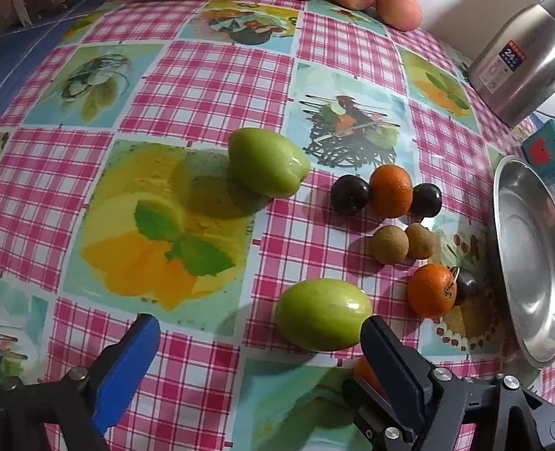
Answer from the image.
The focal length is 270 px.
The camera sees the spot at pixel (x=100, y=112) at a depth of 0.175 metres.
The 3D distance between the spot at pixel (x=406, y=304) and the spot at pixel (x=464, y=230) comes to 0.100 metres.
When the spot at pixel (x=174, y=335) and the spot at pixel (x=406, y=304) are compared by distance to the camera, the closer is the spot at pixel (x=174, y=335).
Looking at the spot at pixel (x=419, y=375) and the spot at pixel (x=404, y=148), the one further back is the spot at pixel (x=404, y=148).
